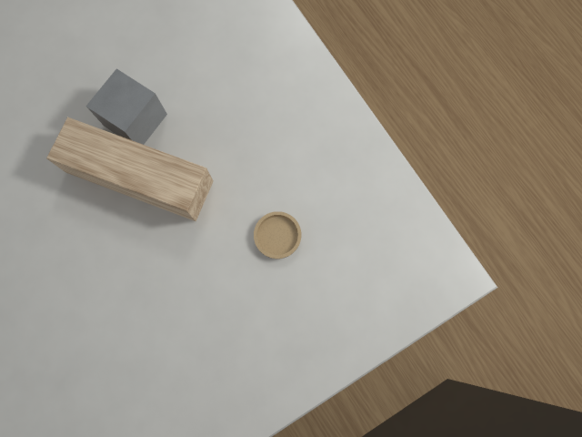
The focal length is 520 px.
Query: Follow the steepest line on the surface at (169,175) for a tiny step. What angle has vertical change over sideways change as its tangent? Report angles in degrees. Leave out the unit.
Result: 0
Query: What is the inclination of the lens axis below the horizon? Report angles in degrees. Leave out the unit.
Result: 77
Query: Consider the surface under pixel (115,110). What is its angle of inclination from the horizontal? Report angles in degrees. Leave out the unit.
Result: 0
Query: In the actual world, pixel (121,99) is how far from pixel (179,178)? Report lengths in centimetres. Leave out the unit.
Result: 11.7
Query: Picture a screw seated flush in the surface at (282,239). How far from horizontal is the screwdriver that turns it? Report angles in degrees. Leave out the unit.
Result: 90
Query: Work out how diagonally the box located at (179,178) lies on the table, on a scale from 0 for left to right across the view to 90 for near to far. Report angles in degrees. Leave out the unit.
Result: 21
